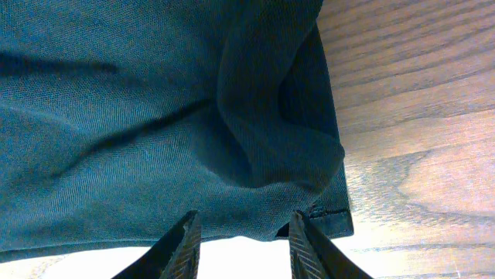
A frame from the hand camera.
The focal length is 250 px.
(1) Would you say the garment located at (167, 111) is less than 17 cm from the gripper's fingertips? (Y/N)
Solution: Y
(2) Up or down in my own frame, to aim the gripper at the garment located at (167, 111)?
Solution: up
